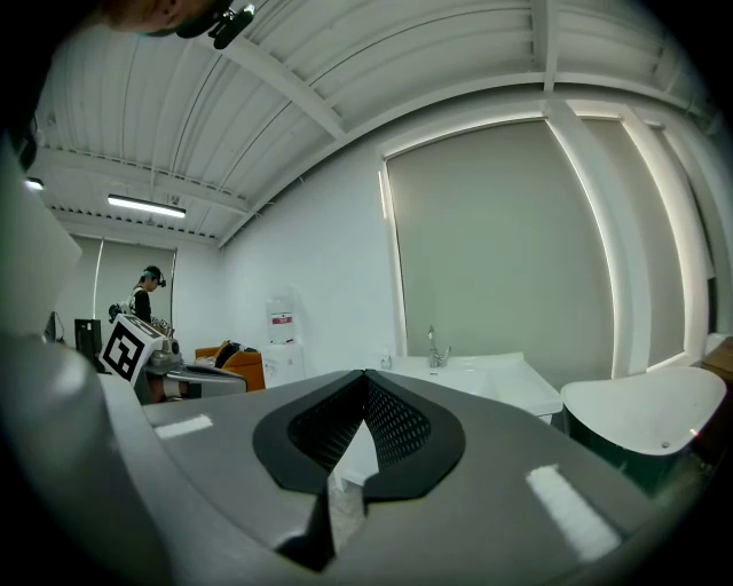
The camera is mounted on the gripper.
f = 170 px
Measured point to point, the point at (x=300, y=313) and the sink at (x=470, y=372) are 1.47 meters apart.
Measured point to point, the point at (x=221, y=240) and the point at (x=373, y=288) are 3.72 meters apart.
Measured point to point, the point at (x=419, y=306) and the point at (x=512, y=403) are 0.83 meters apart.
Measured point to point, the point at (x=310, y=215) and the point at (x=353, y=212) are 0.54 meters apart.
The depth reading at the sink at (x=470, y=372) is 0.81 meters.
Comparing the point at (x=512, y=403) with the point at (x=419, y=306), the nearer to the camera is the point at (x=512, y=403).
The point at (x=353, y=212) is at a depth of 1.37 meters.
